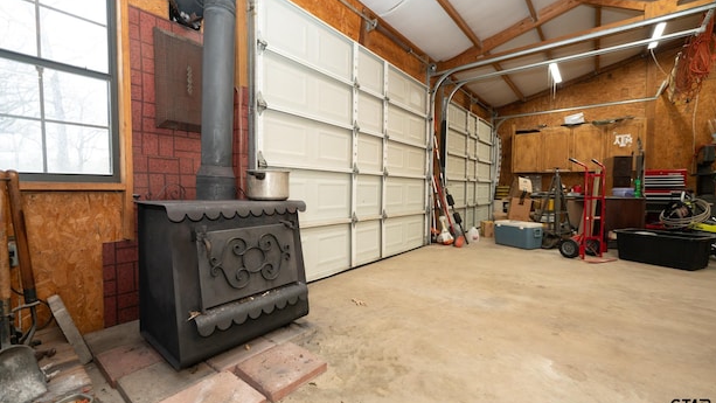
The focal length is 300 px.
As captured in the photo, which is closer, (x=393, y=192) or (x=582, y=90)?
(x=393, y=192)

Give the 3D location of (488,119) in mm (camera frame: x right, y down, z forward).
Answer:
(3852, -2409, 8946)

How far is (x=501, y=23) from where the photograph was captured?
16.7 feet

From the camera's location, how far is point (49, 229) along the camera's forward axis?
1.90 metres

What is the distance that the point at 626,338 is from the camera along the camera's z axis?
84.1 inches

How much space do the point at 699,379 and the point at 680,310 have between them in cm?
135

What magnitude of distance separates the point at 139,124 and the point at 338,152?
2.00 m

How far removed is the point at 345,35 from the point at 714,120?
25.1 ft

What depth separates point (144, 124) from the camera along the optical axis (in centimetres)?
224

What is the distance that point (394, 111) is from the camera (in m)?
4.64

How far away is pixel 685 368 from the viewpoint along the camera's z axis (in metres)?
1.78

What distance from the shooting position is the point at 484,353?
6.29 feet

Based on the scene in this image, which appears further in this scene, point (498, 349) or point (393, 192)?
point (393, 192)

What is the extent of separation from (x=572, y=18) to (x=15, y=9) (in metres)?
7.06

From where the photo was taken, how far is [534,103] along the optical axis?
857cm

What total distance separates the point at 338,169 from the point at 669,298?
3.55m

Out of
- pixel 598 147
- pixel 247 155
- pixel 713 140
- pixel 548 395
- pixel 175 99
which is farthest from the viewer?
pixel 598 147

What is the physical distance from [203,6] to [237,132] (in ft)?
3.20

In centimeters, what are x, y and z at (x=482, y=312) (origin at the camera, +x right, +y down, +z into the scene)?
(105, 93, 256)

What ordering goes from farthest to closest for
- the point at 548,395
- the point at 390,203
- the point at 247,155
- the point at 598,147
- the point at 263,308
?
1. the point at 598,147
2. the point at 390,203
3. the point at 247,155
4. the point at 263,308
5. the point at 548,395

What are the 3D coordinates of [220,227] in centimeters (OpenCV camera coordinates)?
(-82, 15, 179)

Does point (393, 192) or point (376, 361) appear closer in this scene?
point (376, 361)

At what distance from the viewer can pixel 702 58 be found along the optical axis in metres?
4.79
